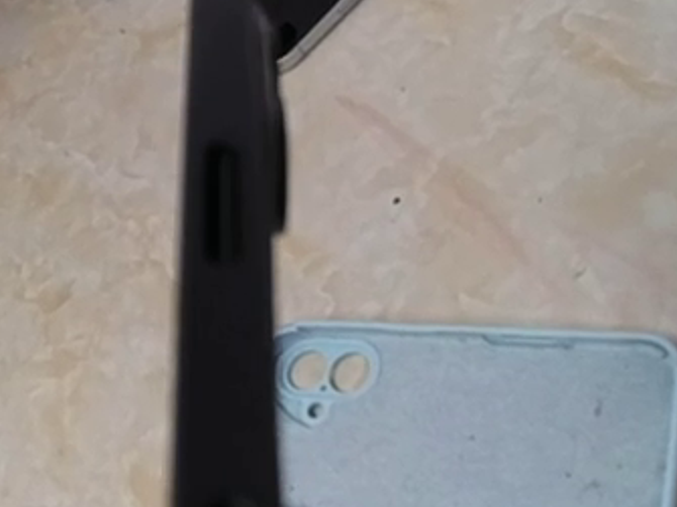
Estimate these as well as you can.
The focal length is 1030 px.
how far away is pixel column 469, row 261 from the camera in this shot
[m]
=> 0.382
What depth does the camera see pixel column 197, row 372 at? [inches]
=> 3.0
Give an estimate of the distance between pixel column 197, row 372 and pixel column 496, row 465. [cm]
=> 27.2
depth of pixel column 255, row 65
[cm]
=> 10.8
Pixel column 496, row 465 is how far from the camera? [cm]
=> 33.3
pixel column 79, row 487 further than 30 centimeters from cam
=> yes
